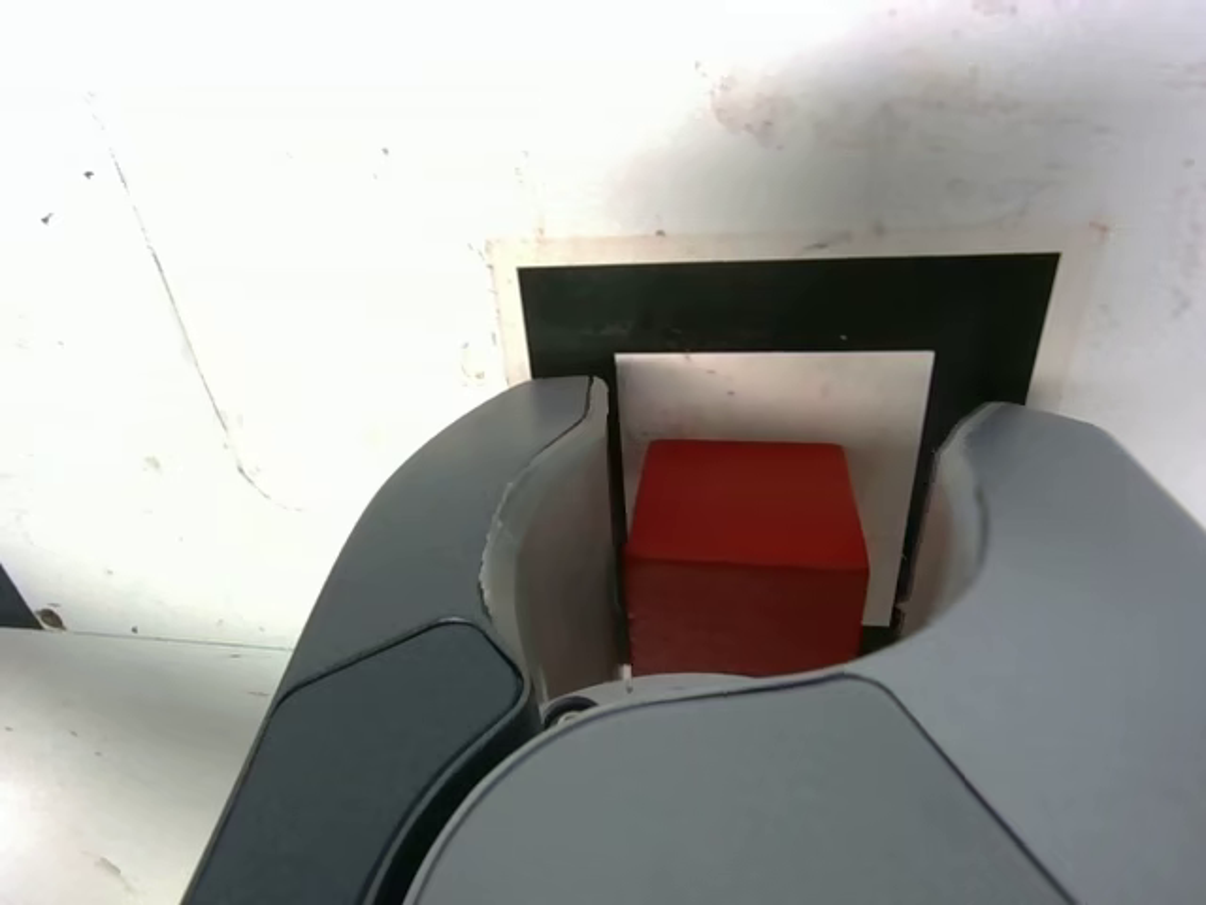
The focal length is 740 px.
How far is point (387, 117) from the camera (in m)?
0.132
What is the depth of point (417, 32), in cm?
12.5
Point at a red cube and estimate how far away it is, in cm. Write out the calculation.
Pixel: (747, 551)
Endpoints: (624, 559), (865, 559)
Size in pixels = 865 − 624 = 241 px
Actual size ≈ 3.9 cm
Depth = focal length × actual size ÷ size in pixels = 740 × 3.9 ÷ 241 = 12.0 cm
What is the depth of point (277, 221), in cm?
14.6
